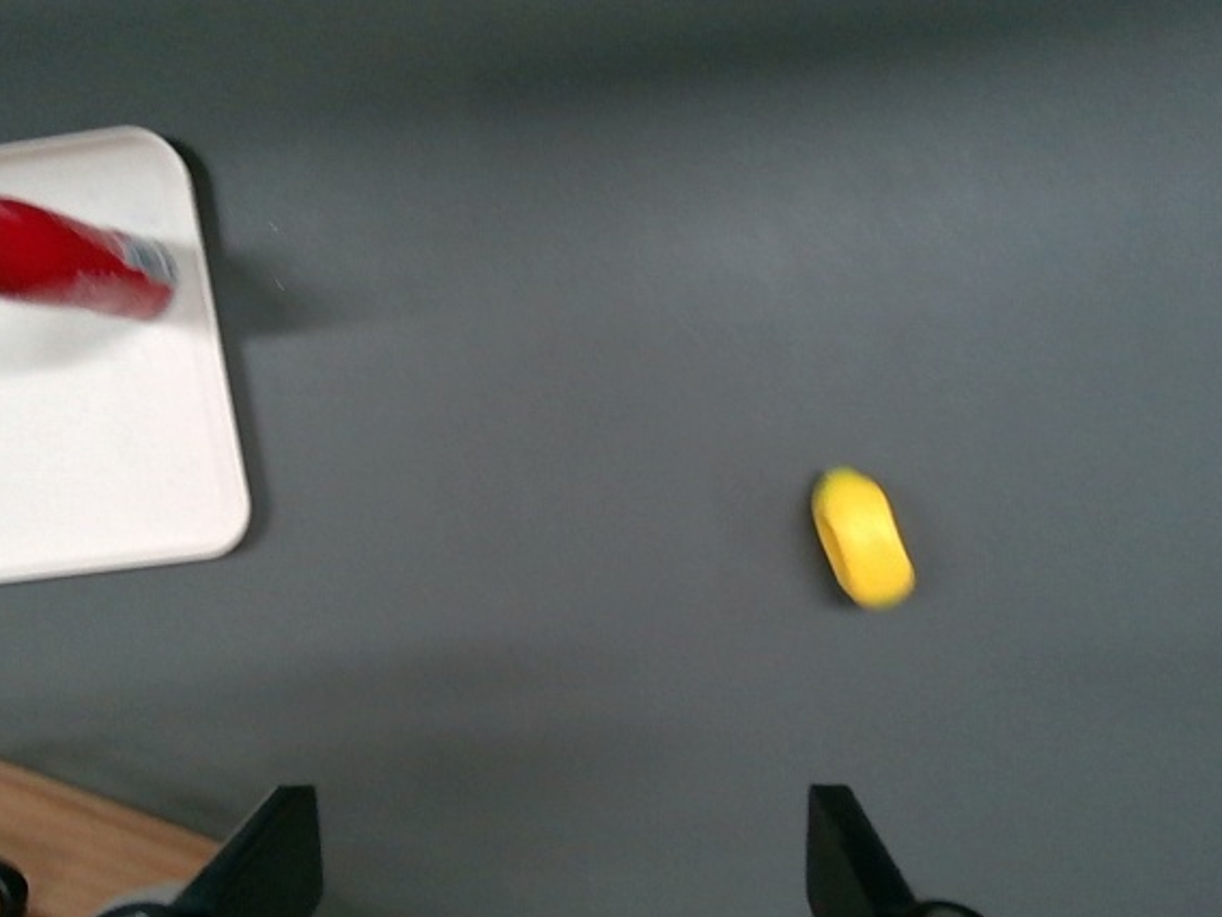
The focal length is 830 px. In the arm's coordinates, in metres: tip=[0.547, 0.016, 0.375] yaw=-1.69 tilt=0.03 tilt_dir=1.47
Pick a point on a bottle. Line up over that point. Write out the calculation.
Bottle: at (24, 252)
Spot straight below the gripper: (610, 524)
Offset right in the picture ≈ -0.282 m
Offset up in the picture ≈ 0.155 m
Picture right, in the arm's axes = (cos(yaw), sin(yaw)) = (cos(-1.69), sin(-1.69)) = (-0.119, -0.993)
Picture up, in the arm's axes = (-sin(yaw), cos(yaw)) = (0.993, -0.119)
Move = offset right × picture right + offset up × picture up = -0.282 × (-0.119, -0.993) + 0.155 × (0.993, -0.119) = (0.187, 0.262) m
Target = tip + move = (0.547, 0.016) + (0.187, 0.262) = (0.734, 0.278) m
Distance to move = √(0.187² + 0.262²) = 0.322 m
Lined up before moving (within 0.02 m)? 0.322 ≥ 0.02, so no
